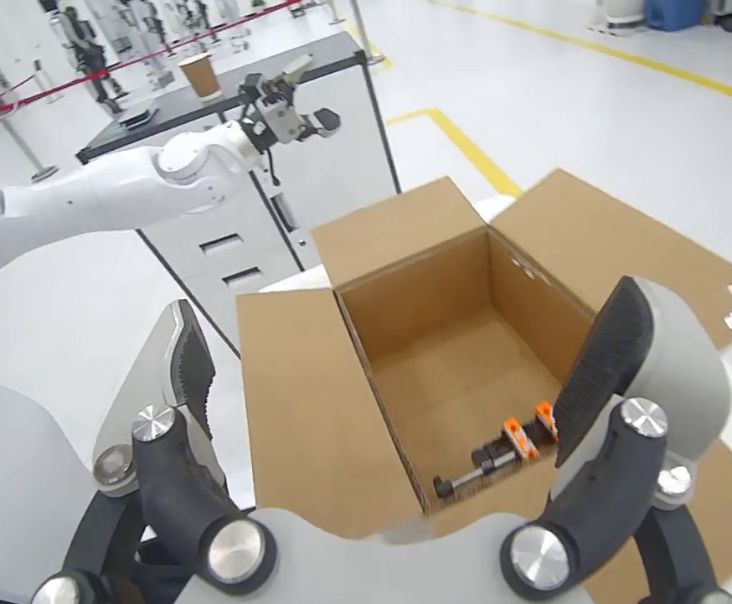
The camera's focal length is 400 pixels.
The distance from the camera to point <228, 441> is 1384 millimeters.
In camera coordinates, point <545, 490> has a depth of 304 millimeters.
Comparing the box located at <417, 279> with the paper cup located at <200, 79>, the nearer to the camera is the box.
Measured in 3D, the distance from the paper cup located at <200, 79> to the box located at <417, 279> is 758 millimeters.
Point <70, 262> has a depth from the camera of 2493 millimeters.
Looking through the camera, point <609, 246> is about 410 millimeters away.
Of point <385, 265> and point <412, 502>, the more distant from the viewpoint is point <385, 265>.
